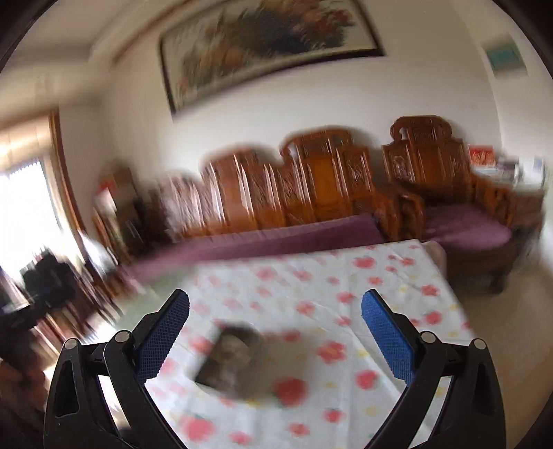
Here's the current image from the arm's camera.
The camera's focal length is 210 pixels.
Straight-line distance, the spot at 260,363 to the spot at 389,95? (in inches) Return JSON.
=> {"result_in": 65.6}
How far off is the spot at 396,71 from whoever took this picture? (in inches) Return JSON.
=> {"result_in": 39.2}
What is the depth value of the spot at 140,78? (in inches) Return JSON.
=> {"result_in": 56.5}
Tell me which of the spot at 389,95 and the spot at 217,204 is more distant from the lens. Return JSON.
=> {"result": "spot at 217,204"}
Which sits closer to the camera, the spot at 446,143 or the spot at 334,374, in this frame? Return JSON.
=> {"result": "spot at 334,374"}
